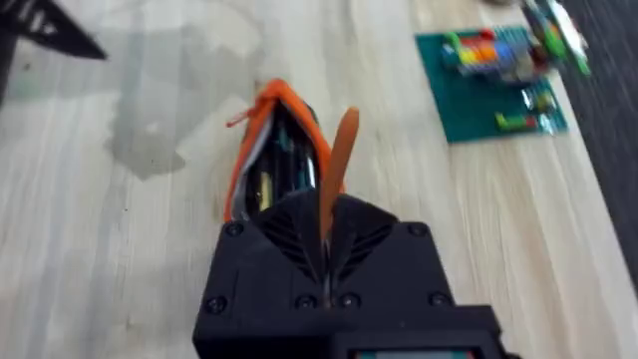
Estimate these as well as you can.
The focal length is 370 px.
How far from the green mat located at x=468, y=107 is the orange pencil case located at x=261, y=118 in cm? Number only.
27.2
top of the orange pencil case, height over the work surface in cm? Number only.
9.9
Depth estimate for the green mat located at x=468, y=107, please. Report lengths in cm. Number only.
45.7
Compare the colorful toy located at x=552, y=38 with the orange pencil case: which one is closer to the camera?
orange pencil case
